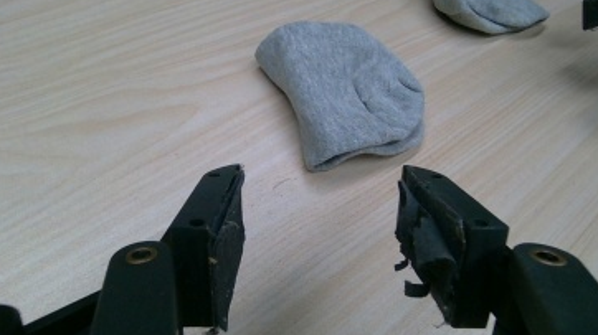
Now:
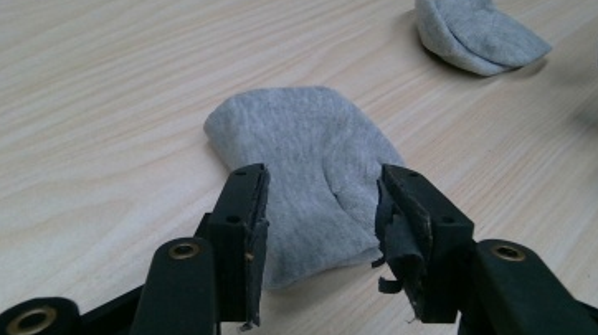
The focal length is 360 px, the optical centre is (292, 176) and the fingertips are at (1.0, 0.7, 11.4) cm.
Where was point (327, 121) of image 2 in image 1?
[357, 50]
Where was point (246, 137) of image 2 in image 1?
[294, 54]
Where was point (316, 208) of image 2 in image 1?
[349, 108]
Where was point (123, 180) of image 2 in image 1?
[191, 91]
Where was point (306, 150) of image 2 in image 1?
[341, 69]
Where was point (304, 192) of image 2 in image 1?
[339, 98]
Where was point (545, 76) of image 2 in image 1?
[543, 39]
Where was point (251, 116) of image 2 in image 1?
[297, 39]
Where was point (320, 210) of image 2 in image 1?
[353, 110]
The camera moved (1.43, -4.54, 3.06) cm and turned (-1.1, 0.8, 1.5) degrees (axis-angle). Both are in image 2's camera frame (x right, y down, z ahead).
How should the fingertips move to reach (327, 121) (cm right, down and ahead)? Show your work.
Match in image 1: (357, 50)
Lens distortion: small
Corrected for the turn = (357, 50) rotated by (1.1, -0.8, -1.5) degrees = (349, 41)
Disparity in y = 41 - 121 = -80 px
Pixels from centre = 41 - 176 = -135 px
Depth = (focal length × move down - pixels from centre × move ahead) / disparity = (360 × (-4.54) - (-135) × 3.06) / (-80) = (-1634.4 - (-413.1)) / (-80) = -1221.3 / (-80) = 15.3 cm
Right of the camera = (x - centre x) × depth / focal length = (327 - 292) × 15.3 / 360 = 1.5 cm
Down from the camera = (y - centre y) × depth / focal length = (121 - 176) × 15.3 / 360 = -2.3 cm
Offset = (right, down, depth) - fingertips = (1.5, -2.3, 15.3) - (1.0, 0.7, 11.4) = (0.5, -3.0, 3.9) cm
Would the fingertips close on that exact spot? no
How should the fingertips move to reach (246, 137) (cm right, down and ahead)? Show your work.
Match in image 1: (294, 54)
Lens distortion: small
Corrected for the turn = (294, 54) rotated by (1.1, -0.8, -1.5) degrees = (286, 46)
Disparity in y = 46 - 137 = -91 px
Pixels from centre = 46 - 176 = -130 px
Depth = (focal length × move down - pixels from centre × move ahead) / disparity = (360 × (-4.54) - (-130) × 3.06) / (-91) = (-1634.4 - (-397.8)) / (-91) = -1236.6 / (-91) = 13.6 cm
Right of the camera = (x - centre x) × depth / focal length = (246 - 292) × 13.6 / 360 = -1.7 cm
Down from the camera = (y - centre y) × depth / focal length = (137 - 176) × 13.6 / 360 = -1.5 cm
Offset = (right, down, depth) - fingertips = (-1.7, -1.5, 13.6) - (1.0, 0.7, 11.4) = (-2.7, -2.2, 2.2) cm
Would the fingertips close on that exact spot? no
